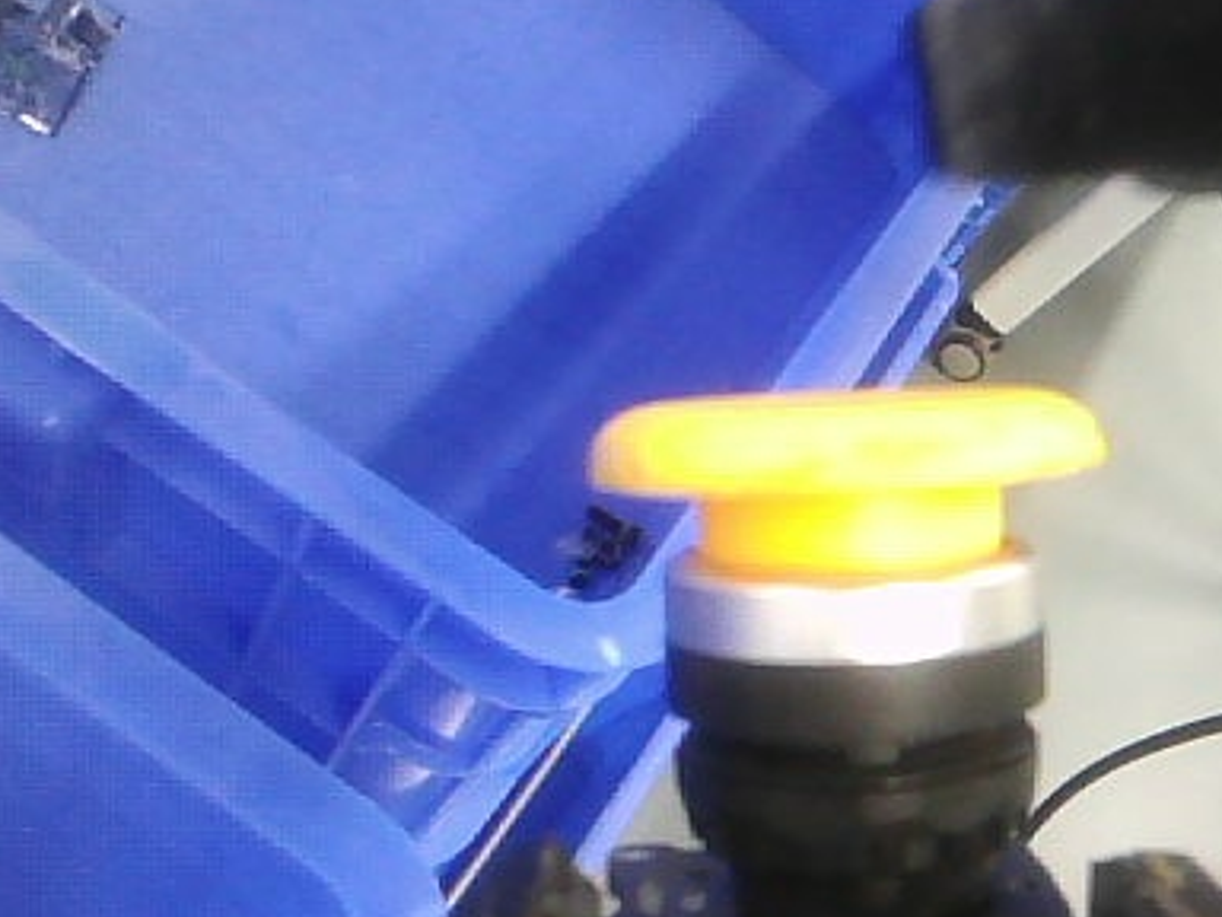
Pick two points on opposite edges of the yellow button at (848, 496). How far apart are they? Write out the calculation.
Physical size ~ 1.2 cm
Edges: (846, 391), (851, 576)
Apparent size = sqrt((851 - 846)**2 + (576 - 391)**2) = 185 px
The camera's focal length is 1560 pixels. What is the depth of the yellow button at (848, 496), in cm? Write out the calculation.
Distance = focal length * physical size / apparent size = 1560 * 1.2 / 185 = 10.1 cm
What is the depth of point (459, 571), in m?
0.29
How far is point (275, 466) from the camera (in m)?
0.28
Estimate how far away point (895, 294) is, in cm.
38.6
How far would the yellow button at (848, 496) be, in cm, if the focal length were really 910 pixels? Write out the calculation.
Distance = focal length * physical size / apparent size = 910 * 1.2 / 185 = 5.9 cm
